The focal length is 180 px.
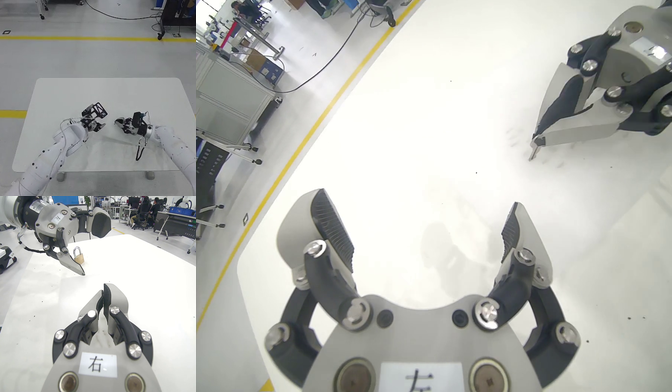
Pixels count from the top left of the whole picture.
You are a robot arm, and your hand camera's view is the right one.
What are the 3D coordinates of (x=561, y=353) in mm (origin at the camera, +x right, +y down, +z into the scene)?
(50, 58, 60)

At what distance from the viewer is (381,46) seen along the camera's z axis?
1637 mm

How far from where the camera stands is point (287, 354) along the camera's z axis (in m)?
0.057

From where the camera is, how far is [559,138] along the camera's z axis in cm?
13.1

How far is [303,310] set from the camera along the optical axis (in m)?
0.067

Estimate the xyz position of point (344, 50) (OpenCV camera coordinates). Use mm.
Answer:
(-953, -1675, 1944)

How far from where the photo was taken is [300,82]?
7.327 ft

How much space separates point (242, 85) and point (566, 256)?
11.087 ft

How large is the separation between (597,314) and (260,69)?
4.164 m

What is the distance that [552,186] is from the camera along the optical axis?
17.9 cm

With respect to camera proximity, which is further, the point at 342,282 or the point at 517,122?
the point at 517,122

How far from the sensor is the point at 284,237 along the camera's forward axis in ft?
0.253

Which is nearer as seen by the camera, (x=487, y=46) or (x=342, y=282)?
(x=342, y=282)

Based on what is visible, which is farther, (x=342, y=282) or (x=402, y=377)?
(x=342, y=282)

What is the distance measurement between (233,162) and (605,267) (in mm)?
3997

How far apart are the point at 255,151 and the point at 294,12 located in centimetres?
375.9

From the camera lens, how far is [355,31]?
1.968m
